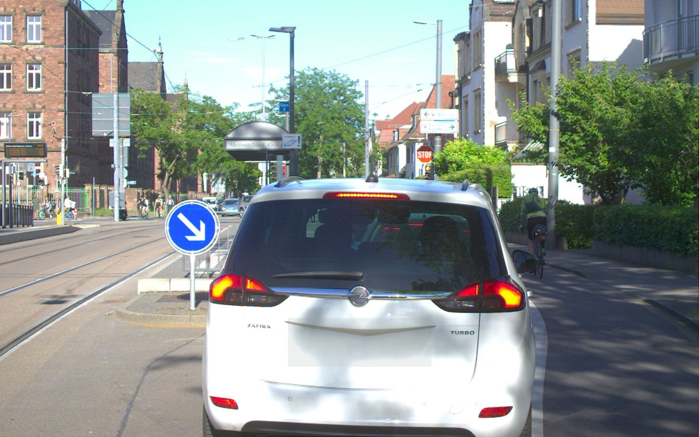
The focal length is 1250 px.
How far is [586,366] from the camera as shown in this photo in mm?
11699

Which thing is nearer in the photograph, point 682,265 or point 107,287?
point 107,287

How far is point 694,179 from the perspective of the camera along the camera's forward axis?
28.8m

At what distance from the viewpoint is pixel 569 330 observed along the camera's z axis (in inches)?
587

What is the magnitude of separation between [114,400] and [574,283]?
48.4 feet

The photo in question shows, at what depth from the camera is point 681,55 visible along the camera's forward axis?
1431 inches

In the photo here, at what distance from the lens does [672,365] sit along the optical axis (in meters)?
11.9

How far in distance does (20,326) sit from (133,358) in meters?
3.52

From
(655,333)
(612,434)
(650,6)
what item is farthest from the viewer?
(650,6)

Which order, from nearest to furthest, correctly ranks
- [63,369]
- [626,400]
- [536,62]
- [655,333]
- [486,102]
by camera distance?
1. [626,400]
2. [63,369]
3. [655,333]
4. [536,62]
5. [486,102]

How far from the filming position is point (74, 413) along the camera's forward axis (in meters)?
8.87

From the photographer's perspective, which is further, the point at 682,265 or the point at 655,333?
the point at 682,265

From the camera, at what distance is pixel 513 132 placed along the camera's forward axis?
2632 inches

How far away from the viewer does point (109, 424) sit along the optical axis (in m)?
8.40

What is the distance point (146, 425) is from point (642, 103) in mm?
24452

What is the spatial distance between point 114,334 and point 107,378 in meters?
3.07

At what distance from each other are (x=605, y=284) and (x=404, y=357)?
17.0 m

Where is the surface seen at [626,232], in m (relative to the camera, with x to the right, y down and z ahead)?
(6.50, 0.43, 29.01)

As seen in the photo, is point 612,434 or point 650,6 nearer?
point 612,434

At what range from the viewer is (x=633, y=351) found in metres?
13.0

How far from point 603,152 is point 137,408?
26.8 metres

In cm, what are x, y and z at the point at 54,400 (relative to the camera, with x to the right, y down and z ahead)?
(-220, 139, 938)

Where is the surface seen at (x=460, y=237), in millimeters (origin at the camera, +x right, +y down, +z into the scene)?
(586, 118, 6446)
